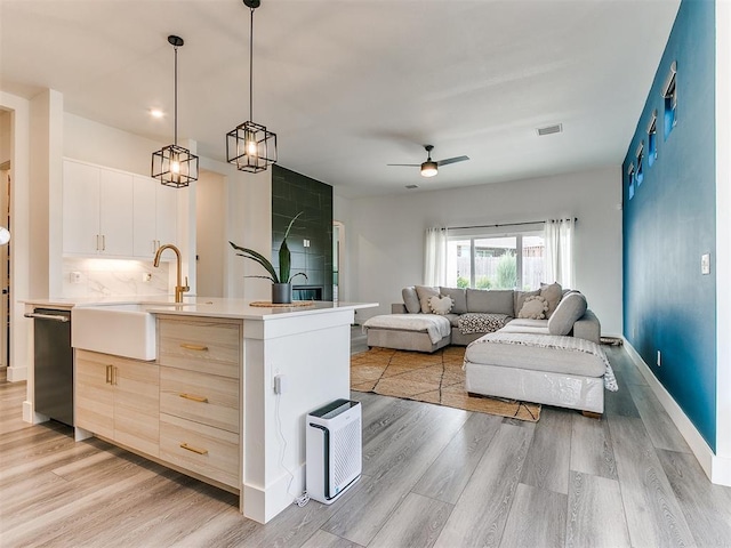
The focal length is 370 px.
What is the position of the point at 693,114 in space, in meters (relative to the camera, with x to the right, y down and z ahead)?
(1.95, -0.95, 2.22)

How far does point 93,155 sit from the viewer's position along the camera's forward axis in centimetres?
427

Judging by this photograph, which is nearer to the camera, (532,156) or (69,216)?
(69,216)

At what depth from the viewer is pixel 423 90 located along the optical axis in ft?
11.4

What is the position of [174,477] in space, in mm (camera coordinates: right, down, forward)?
(-1016, 1082, 1982)

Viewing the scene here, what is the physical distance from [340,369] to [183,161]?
218cm

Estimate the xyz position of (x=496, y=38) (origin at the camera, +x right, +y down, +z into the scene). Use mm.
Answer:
(951, -1715, 2715)

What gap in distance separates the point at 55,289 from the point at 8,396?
1.00 m

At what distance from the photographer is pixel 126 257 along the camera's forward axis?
168 inches

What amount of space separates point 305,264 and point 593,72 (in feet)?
15.6

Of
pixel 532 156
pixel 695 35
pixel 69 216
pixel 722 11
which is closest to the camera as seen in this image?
pixel 722 11

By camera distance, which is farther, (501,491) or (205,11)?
(205,11)

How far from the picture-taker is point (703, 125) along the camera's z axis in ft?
6.79

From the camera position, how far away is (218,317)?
67.3 inches

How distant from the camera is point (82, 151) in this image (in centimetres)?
418

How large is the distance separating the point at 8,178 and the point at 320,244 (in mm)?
4250

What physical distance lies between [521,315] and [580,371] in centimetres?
281

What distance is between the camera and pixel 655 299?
3354 mm

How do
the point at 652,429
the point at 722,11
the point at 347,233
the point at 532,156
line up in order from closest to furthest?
the point at 722,11 < the point at 652,429 < the point at 532,156 < the point at 347,233

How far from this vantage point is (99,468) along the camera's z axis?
81.2 inches

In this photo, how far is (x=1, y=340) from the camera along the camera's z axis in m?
4.34

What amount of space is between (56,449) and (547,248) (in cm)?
655

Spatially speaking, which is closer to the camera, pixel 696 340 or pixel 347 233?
pixel 696 340
